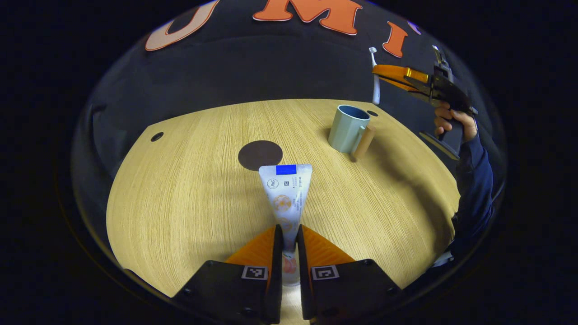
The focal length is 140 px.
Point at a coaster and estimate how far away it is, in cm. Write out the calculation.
Pixel: (260, 155)
Endpoints: (238, 161), (280, 148)
Span in pixels = √((280 − 238)² + (161 − 148)²) = 44 px
Real span ≈ 11.1 cm
Depth = focal length × real span ÷ span in pixels = 140 × 11.1 ÷ 44 = 35.3 cm
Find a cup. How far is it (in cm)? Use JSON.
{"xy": [346, 127], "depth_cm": 32.0}
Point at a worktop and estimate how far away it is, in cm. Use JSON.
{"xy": [190, 189], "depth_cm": 25.9}
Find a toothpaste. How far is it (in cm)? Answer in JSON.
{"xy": [287, 194], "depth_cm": 11.6}
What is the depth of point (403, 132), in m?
0.492
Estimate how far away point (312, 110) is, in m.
0.522
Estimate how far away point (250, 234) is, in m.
0.210
